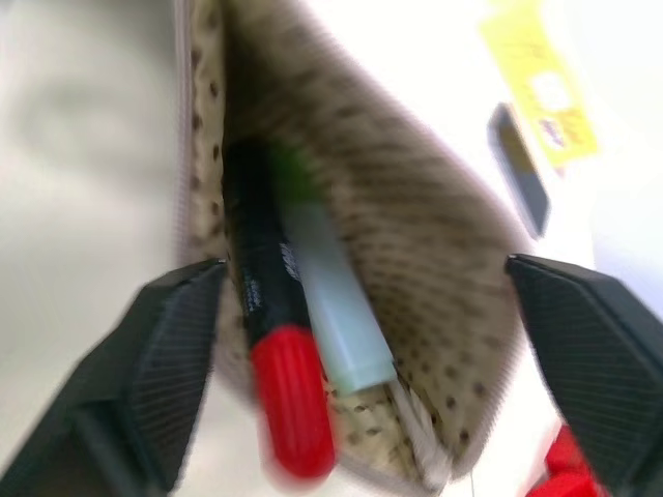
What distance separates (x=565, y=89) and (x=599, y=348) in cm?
44.1

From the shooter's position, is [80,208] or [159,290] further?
[80,208]

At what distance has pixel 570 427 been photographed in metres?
0.078

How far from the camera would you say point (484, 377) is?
0.125m

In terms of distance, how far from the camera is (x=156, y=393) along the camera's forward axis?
63 millimetres

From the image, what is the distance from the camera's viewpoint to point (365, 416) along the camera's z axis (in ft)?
0.427

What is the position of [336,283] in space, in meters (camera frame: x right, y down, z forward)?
(0.003, 0.012, 0.139)

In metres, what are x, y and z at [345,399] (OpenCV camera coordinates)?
(0.006, 0.047, 0.128)

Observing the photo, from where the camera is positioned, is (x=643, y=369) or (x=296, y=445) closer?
(x=643, y=369)

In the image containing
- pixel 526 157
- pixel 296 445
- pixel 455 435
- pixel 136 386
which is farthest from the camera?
pixel 526 157

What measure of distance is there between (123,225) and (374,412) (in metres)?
0.109

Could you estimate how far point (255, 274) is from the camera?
117 millimetres

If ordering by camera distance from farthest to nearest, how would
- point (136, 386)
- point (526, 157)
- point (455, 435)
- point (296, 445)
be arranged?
point (526, 157) → point (455, 435) → point (296, 445) → point (136, 386)

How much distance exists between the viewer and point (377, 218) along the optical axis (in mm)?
154

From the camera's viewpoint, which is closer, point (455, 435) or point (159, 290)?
point (159, 290)

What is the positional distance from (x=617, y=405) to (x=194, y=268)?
0.275 feet

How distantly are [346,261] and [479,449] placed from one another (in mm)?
74

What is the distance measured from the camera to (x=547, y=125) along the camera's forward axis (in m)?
0.440

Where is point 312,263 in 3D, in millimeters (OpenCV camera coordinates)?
(-5, 5, 141)

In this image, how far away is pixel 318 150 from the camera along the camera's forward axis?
5.81 inches

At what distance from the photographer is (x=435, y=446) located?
0.132 metres

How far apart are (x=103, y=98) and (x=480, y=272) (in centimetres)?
14.5
